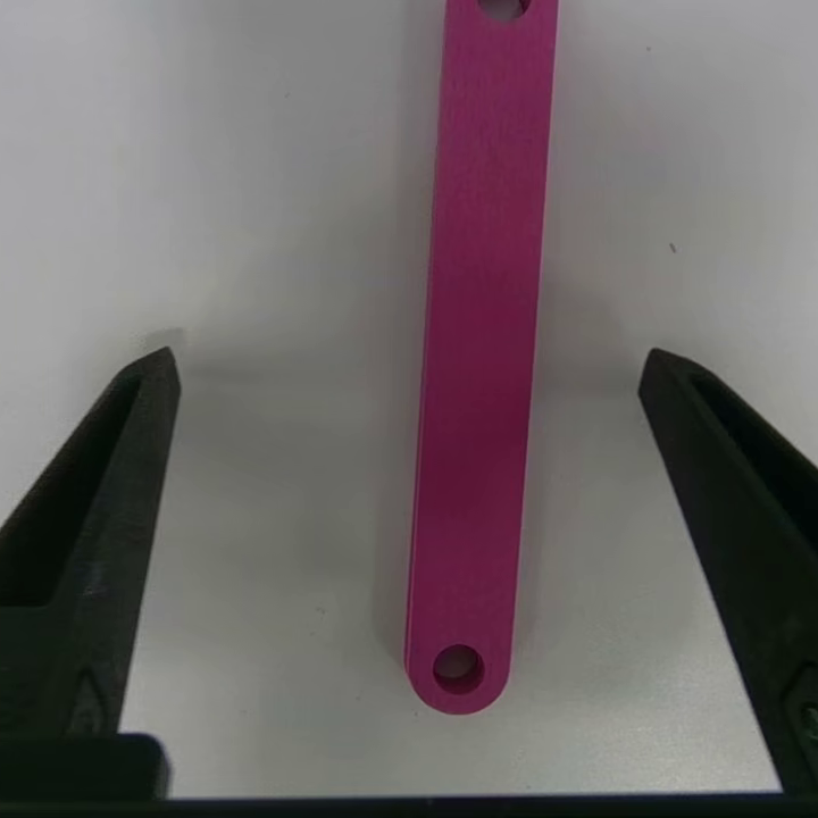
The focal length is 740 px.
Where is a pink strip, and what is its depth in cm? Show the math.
Location: (498, 49)
Opposite edges: (425, 351), (533, 358)
Apparent size = sqrt((533 - 425)**2 + (358 - 351)**2) = 108 px
True size ~ 1.8 cm
Distance = focal length * true size / apparent size = 740 * 1.8 / 108 = 12.3 cm
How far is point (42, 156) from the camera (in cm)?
13.1
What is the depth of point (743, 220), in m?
0.130
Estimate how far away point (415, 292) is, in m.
0.131
